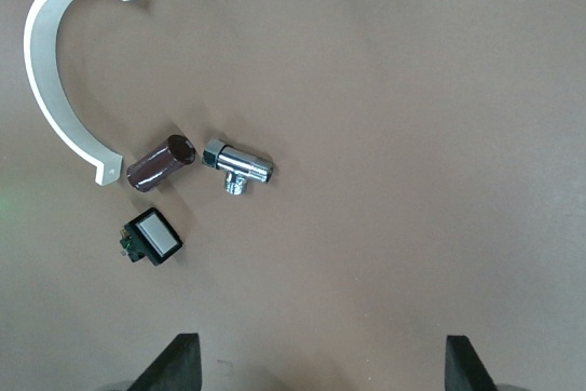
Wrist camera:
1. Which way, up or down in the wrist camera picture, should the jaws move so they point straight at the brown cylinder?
It's up.
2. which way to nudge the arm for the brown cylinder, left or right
Pretty sure it's left.
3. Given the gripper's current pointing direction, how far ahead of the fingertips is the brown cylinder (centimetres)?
That'd be 20.4 cm.
